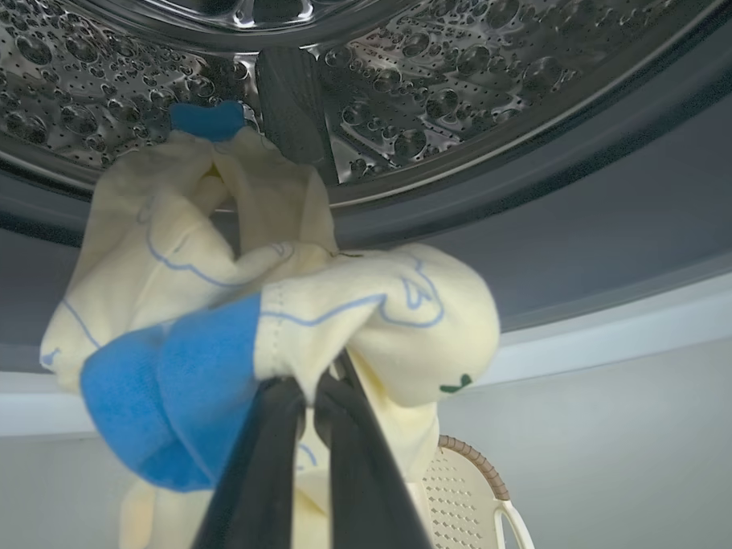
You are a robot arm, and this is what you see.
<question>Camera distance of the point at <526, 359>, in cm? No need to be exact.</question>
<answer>about 28 centimetres</answer>
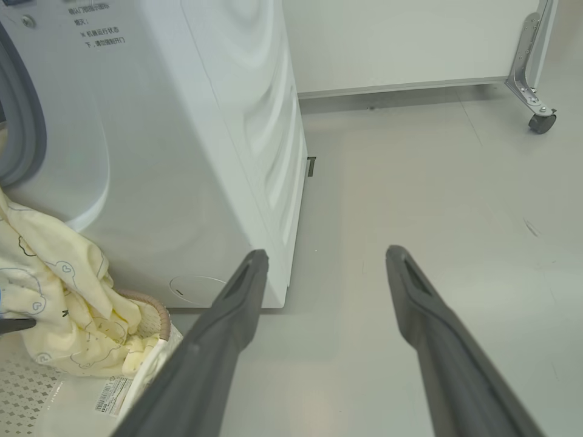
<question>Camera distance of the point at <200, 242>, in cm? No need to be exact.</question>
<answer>about 38 centimetres</answer>
